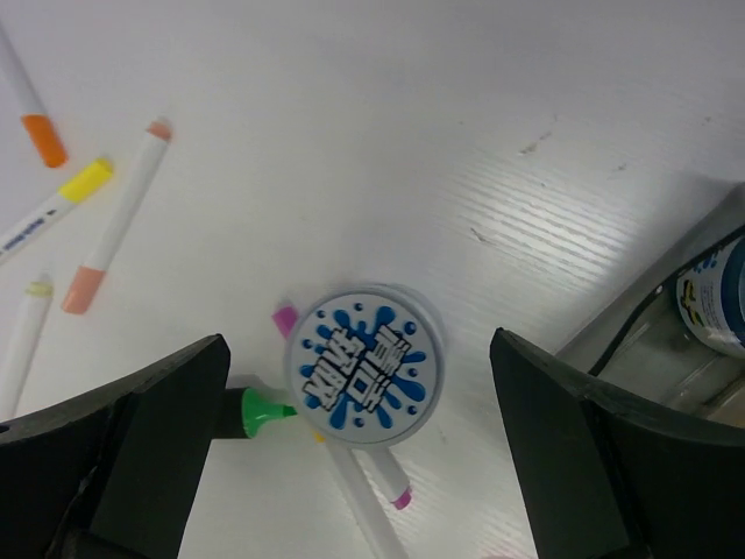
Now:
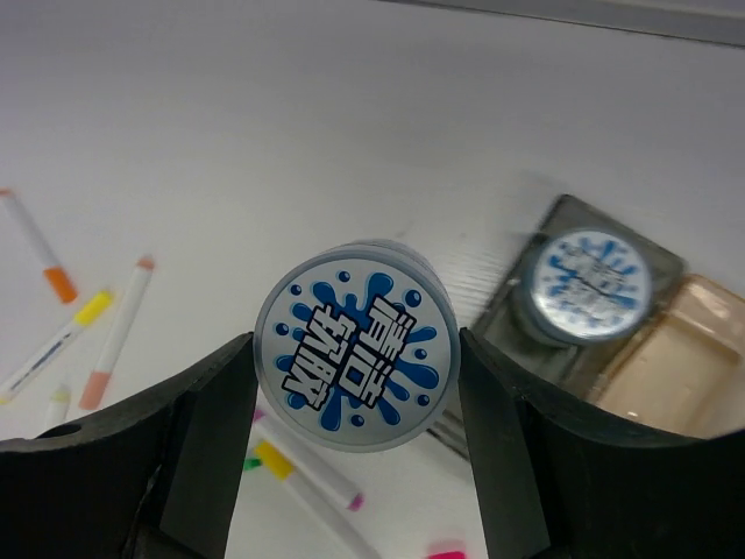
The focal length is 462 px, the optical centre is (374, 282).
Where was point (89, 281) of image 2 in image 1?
[83, 142]
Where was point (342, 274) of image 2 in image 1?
moved
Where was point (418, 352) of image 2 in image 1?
moved
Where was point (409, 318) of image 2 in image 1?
moved
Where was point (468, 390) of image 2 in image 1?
on the gripper
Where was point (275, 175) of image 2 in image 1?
[357, 28]
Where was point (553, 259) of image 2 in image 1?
out of view
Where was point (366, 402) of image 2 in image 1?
moved
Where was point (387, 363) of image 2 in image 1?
moved
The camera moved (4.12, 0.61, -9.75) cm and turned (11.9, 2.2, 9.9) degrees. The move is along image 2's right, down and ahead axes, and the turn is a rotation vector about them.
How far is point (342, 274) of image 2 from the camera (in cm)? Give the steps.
In image 1: it moved, so can't triangulate
Depth: about 13.8 cm
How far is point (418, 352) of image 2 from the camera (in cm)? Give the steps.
In image 1: it moved, so can't triangulate
Depth: about 13.7 cm
